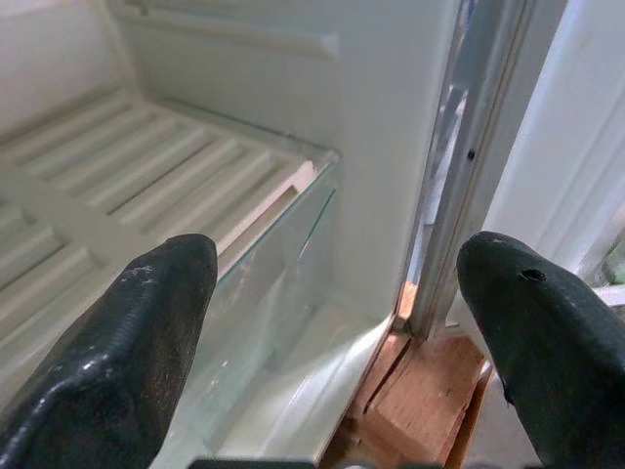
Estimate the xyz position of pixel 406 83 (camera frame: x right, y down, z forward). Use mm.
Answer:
(69, -113, 296)

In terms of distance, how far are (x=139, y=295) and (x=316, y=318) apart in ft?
1.443

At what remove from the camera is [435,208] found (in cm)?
36.6

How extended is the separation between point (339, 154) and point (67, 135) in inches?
9.62

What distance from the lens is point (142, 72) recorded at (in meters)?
0.432

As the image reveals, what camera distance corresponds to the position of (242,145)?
1.121ft

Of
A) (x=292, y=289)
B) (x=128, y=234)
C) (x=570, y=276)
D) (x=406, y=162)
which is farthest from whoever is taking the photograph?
(x=292, y=289)

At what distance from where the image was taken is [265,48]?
332 millimetres

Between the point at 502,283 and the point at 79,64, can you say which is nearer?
the point at 502,283

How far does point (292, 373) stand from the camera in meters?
0.452

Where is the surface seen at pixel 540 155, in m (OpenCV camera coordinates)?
(0.162, -0.057, 0.283)

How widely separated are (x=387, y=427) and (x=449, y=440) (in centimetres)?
7.4

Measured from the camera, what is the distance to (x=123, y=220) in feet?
0.915

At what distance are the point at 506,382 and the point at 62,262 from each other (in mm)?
264

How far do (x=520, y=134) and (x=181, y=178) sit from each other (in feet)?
0.843

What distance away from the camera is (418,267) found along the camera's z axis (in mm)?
429

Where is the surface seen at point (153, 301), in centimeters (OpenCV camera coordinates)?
(-2.7, 1.1, 6.7)

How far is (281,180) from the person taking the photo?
0.308m

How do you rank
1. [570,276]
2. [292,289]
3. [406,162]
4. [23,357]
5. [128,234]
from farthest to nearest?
[292,289], [406,162], [128,234], [23,357], [570,276]

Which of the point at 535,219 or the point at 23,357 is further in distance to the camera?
the point at 535,219

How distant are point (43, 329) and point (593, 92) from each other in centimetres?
34.8

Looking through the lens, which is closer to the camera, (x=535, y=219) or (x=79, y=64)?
(x=535, y=219)

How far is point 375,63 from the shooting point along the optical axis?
29.7cm
